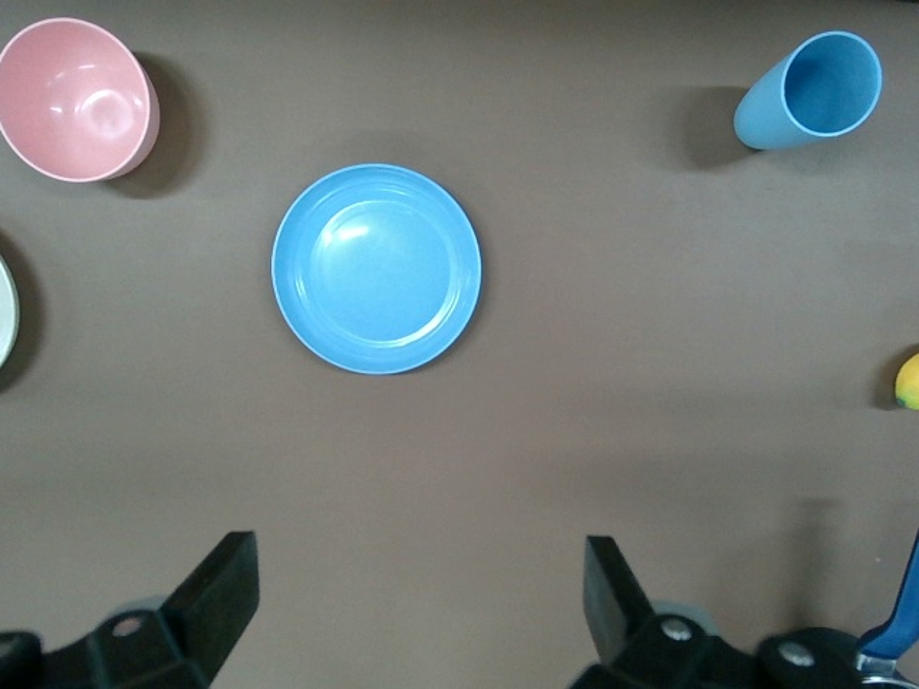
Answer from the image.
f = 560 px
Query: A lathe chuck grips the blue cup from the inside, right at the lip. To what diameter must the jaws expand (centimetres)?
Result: 7.3
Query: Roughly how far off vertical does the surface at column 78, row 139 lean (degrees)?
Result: 70
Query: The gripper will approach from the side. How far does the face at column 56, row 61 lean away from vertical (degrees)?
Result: 51
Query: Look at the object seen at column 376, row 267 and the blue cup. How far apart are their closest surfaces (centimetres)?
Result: 26.3
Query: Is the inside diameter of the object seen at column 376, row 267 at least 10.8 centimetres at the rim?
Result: Yes.
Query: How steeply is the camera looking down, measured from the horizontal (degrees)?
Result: 83
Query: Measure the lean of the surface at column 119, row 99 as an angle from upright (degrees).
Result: 78
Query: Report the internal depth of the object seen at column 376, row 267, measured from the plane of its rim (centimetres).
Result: 1.4
